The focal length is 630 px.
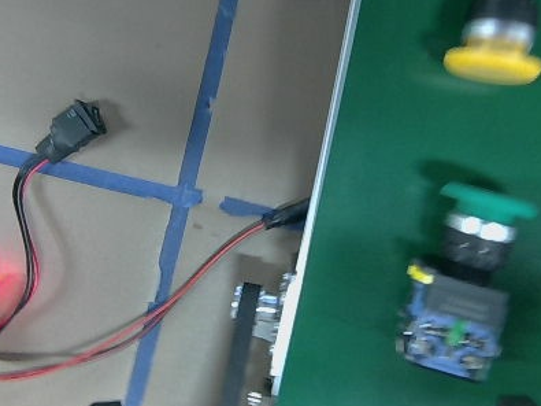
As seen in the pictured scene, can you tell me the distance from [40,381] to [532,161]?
0.299m

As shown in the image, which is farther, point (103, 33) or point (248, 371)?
point (103, 33)

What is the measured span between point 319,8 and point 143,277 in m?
0.188

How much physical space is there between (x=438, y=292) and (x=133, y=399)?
0.665 feet

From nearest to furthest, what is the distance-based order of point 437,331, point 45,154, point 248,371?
point 437,331, point 248,371, point 45,154

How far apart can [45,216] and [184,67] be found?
0.390 ft

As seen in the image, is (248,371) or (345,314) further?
(248,371)

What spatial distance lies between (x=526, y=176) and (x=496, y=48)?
62 mm

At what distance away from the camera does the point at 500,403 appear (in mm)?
146

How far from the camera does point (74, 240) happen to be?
0.372m

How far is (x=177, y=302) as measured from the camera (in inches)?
14.82

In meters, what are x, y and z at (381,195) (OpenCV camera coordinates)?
(0.051, -0.004, 0.294)

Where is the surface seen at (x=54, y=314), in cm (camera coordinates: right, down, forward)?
(-12.8, 6.6, 37.5)

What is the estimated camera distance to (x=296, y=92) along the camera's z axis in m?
0.368

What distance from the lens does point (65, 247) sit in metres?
0.372

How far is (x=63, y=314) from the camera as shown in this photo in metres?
0.376

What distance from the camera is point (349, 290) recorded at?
29.6 centimetres

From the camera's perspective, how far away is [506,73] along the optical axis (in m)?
0.278

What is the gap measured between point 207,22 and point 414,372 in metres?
0.220

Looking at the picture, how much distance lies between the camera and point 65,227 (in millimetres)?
371

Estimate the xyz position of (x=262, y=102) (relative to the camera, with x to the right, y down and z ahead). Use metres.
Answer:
(-0.005, -0.059, 0.368)

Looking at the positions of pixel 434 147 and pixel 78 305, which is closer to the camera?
pixel 434 147

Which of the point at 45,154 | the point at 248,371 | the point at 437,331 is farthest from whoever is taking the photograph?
the point at 45,154
